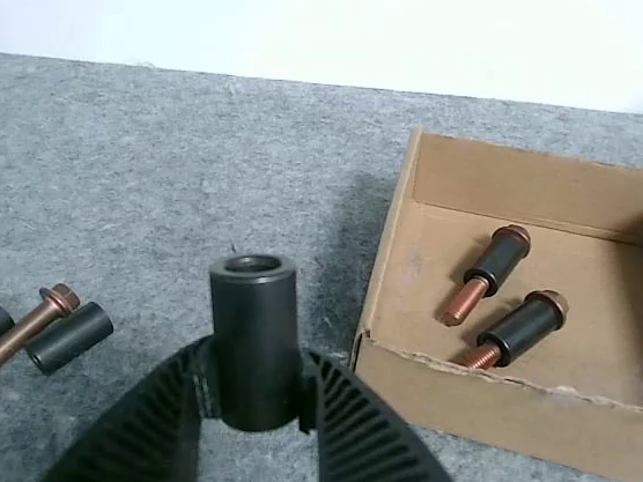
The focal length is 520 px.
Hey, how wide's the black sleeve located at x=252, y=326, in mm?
20 mm.
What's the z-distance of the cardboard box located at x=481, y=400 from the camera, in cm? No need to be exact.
19 cm.
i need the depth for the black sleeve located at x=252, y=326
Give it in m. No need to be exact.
0.11 m.
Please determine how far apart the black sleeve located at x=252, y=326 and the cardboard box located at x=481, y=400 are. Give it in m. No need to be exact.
0.11 m.
